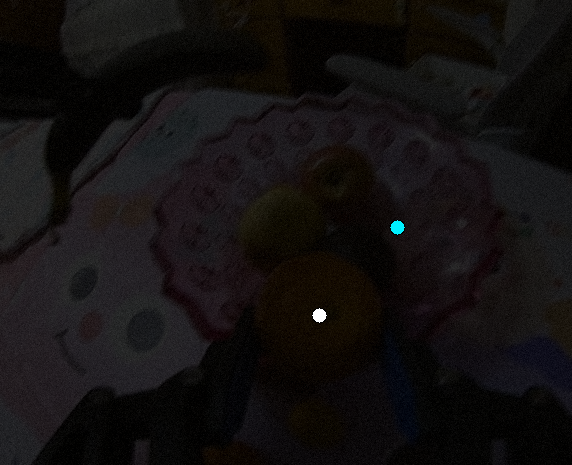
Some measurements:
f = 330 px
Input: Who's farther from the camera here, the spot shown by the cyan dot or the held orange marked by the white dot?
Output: spot shown by the cyan dot
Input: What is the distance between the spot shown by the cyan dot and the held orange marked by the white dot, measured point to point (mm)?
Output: 202
